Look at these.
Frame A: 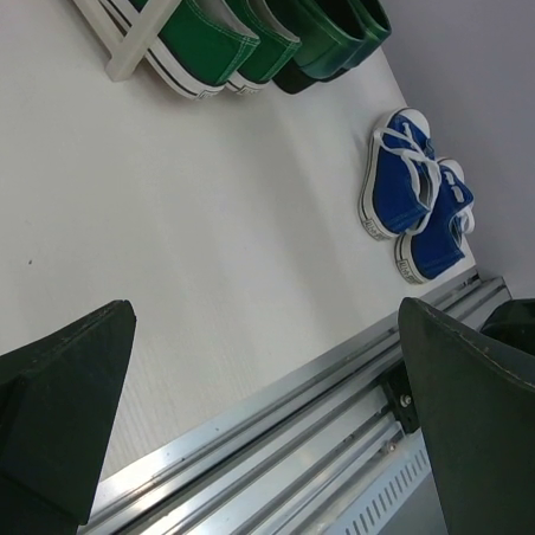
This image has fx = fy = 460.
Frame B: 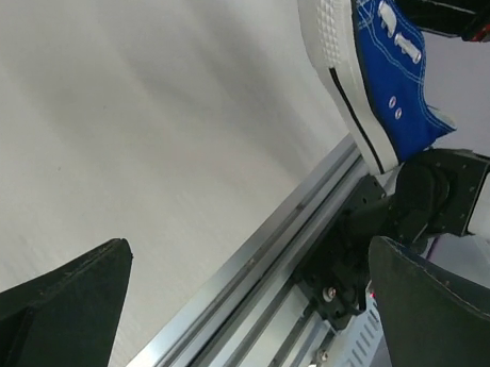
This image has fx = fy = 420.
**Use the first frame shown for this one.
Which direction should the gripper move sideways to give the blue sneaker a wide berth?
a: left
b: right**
a

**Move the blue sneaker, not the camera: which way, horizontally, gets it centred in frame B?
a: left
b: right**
a

